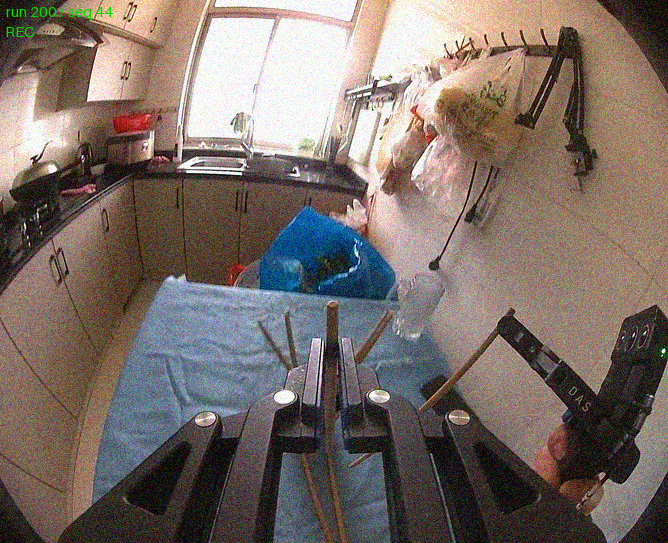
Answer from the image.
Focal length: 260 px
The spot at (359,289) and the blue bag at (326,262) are 23.3 cm apart.
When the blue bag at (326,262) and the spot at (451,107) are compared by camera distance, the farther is the blue bag at (326,262).
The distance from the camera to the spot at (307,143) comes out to 176.9 cm.
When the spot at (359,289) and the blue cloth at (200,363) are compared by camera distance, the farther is the spot at (359,289).
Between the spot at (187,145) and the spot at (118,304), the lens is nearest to the spot at (118,304).
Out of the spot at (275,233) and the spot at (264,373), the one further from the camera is the spot at (275,233).
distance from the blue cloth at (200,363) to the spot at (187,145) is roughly 190.6 cm
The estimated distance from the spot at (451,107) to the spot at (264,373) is 69.5 cm.
